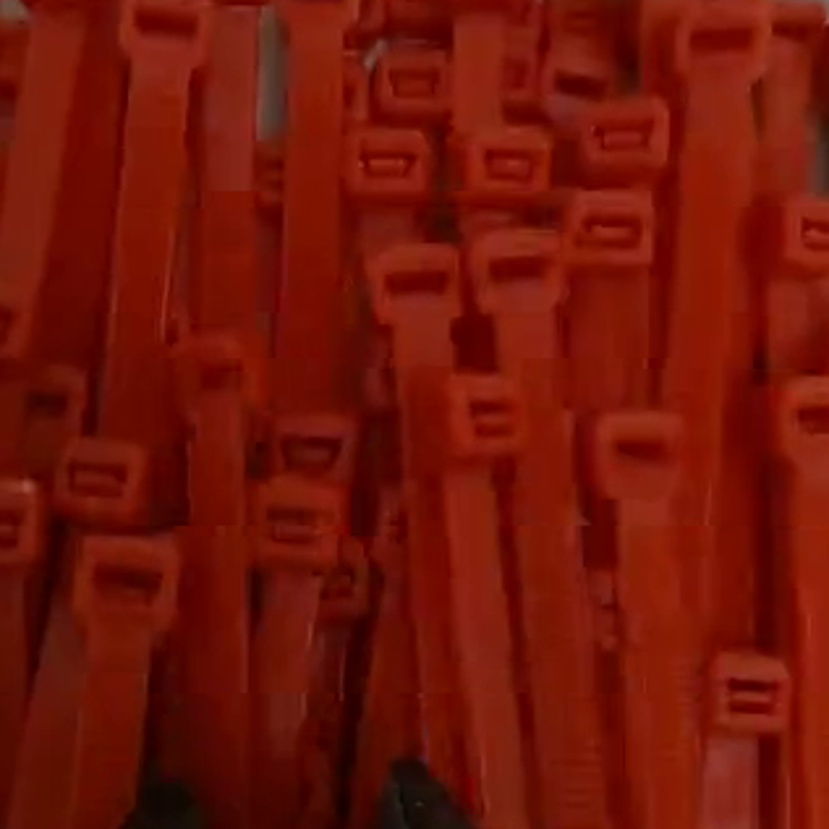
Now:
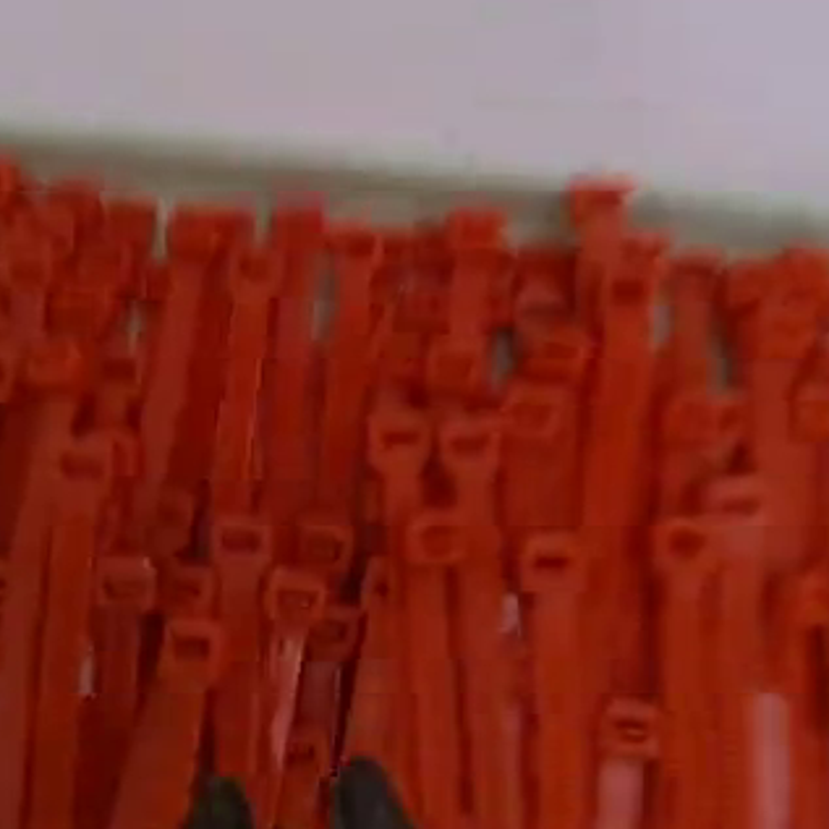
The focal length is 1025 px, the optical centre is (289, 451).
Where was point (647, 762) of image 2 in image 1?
[764, 739]
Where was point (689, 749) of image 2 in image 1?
[828, 712]
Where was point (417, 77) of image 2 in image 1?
out of view
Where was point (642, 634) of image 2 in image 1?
[755, 551]
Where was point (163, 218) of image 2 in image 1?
out of view
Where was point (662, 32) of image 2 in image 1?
out of view
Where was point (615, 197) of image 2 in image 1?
out of view
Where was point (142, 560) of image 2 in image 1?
[2, 485]
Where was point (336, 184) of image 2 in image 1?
out of view
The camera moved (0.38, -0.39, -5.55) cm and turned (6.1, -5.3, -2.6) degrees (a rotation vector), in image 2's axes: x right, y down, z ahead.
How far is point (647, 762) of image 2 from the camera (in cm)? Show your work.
In image 1: (764, 739)
Lens distortion: small
Without the rotation = (764, 739) rotated by (-6.1, 5.3, 2.6) degrees = (889, 905)
Disparity in x = 889 − 647 = 242 px
Pixels from centre = 889 − 289 = 600 px
Depth = (focal length × move right − pixels from centre × move ahead) / disparity = (1025 × 0.38 − 600 × (-5.55)) / 242 = (389.5 − (-3330)) / 242 = 3719.5 / 242 = 15.4 cm
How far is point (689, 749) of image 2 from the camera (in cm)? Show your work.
In image 1: (828, 712)
Lens distortion: small
Without the rotation = (828, 712) rotated by (-6.1, 5.3, 2.6) degrees = (962, 880)
Disparity in x = 962 − 689 = 273 px
Pixels from centre = 962 − 289 = 673 px
Depth = (focal length × move right − pixels from centre × move ahead) / disparity = (1025 × 0.38 − 673 × (-5.55)) / 273 = (389.5 − (-3735.15)) / 273 = 4124.65 / 273 = 15.1 cm
